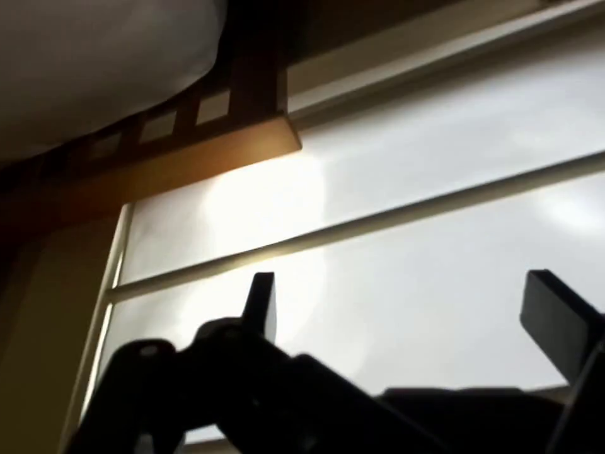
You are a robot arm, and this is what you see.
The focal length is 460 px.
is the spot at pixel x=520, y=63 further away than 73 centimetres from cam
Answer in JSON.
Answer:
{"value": false}
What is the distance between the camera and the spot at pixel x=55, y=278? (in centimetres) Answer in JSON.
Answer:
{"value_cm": 73.7}
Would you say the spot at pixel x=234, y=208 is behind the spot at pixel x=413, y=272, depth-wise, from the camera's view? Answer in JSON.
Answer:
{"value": true}
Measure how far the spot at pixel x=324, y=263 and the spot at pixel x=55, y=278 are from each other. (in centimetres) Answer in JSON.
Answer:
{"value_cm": 45.4}
